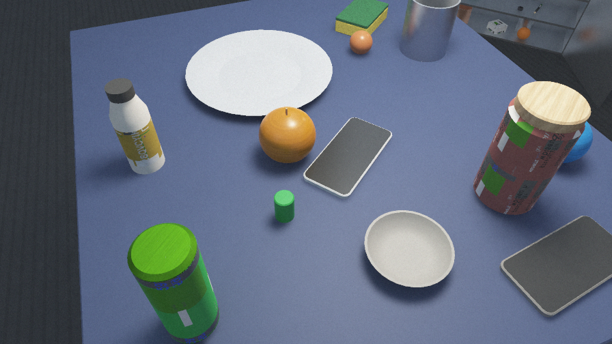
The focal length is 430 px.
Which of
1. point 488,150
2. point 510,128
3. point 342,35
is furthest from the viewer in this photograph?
point 342,35

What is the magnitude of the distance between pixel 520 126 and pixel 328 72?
33.2 centimetres

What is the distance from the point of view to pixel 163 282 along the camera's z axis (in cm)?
31.7

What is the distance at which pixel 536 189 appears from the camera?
0.477 meters

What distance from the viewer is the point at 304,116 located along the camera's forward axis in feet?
1.774

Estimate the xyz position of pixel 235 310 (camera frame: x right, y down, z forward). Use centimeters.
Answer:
(-7.2, 14.2, 43.5)

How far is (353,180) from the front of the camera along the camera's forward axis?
21.37 inches

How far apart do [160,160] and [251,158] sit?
119mm

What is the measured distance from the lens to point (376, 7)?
0.801 meters

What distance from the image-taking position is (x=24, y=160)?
1770 mm

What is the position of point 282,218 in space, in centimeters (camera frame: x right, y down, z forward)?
(-2.8, 5.5, 50.1)

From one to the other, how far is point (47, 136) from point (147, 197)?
1637 mm

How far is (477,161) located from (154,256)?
1.440 ft

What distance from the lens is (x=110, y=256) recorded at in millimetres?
476

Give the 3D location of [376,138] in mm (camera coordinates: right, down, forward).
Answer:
(99, -47, 595)

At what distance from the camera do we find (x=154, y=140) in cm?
53.6

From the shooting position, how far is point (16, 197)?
64.48 inches

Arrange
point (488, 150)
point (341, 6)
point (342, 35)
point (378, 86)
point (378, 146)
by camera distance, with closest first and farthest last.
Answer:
point (488, 150) < point (378, 146) < point (378, 86) < point (342, 35) < point (341, 6)

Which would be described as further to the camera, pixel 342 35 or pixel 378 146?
pixel 342 35

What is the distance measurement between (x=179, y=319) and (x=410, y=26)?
0.575 metres

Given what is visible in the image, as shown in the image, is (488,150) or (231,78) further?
(231,78)

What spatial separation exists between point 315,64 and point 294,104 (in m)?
0.112

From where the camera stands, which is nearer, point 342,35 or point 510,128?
point 510,128
